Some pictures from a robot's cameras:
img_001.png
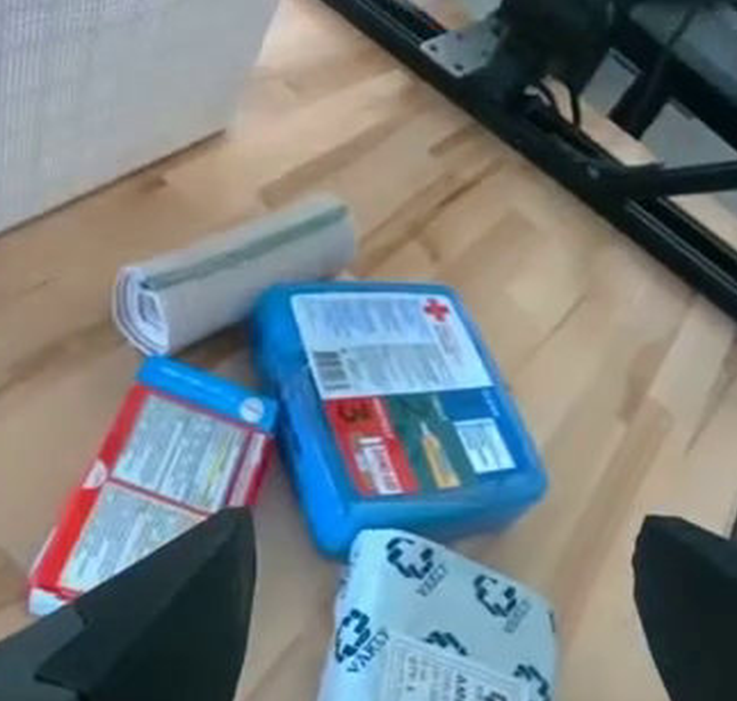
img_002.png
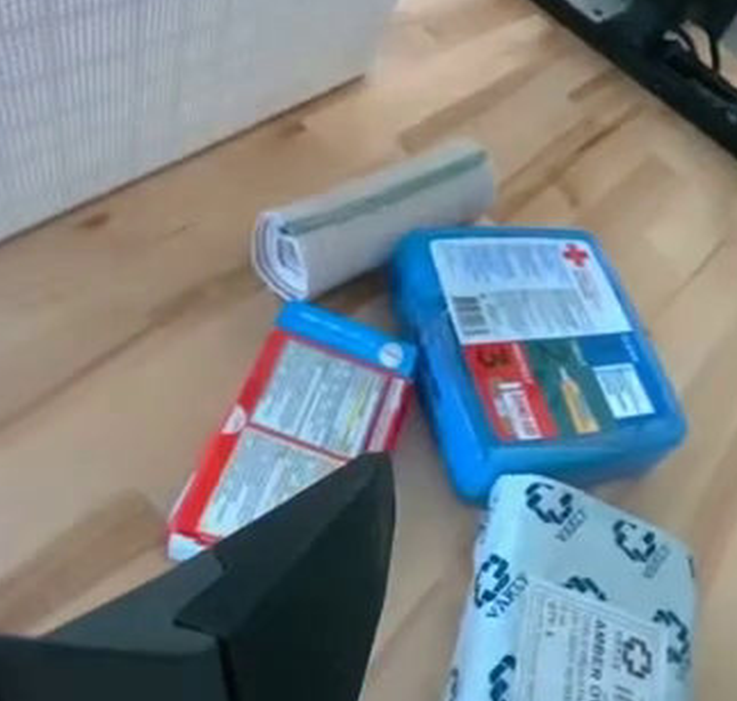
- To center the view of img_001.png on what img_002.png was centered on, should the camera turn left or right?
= left
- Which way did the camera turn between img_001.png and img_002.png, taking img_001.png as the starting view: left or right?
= left
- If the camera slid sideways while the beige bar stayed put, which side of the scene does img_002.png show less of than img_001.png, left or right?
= right
